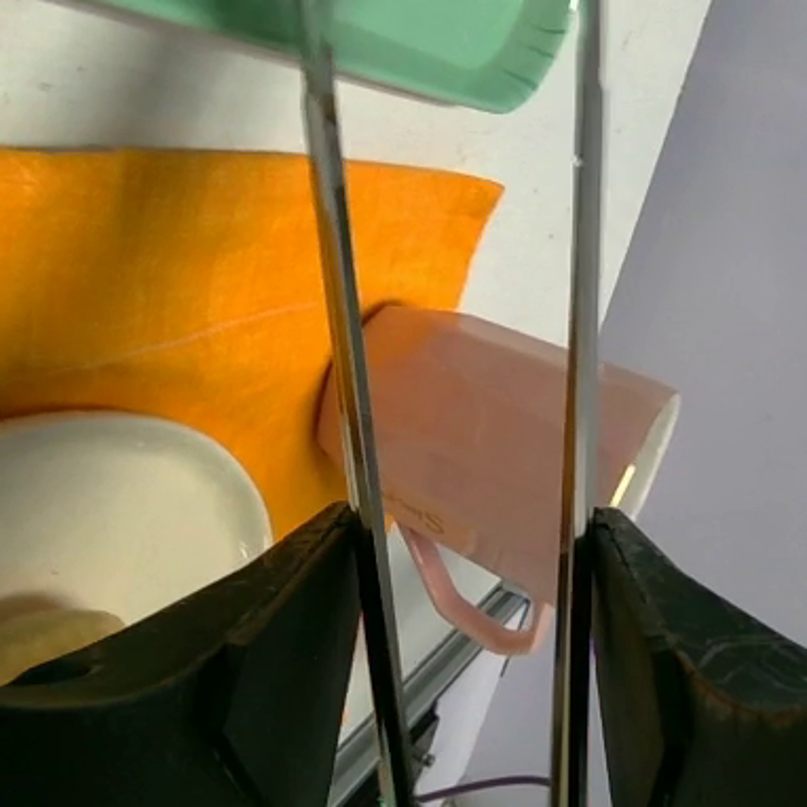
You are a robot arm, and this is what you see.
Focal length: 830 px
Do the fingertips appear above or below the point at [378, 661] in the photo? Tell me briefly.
The fingertips appear above the point at [378, 661] in the photo.
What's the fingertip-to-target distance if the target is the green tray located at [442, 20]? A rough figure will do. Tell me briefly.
It measures 7 in.
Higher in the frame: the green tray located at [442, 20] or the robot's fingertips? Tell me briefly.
The green tray located at [442, 20] is higher in the frame.
